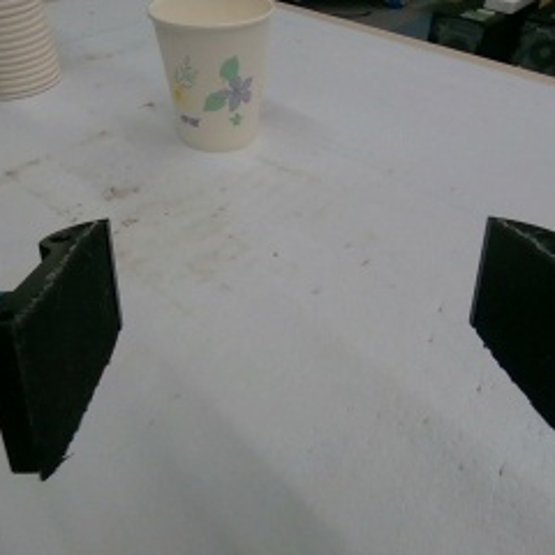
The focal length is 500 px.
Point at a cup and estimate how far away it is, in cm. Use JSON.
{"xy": [211, 31], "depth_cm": 26.8}
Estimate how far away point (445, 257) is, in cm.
25.0
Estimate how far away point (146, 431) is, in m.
0.18
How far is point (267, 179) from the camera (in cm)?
30.2
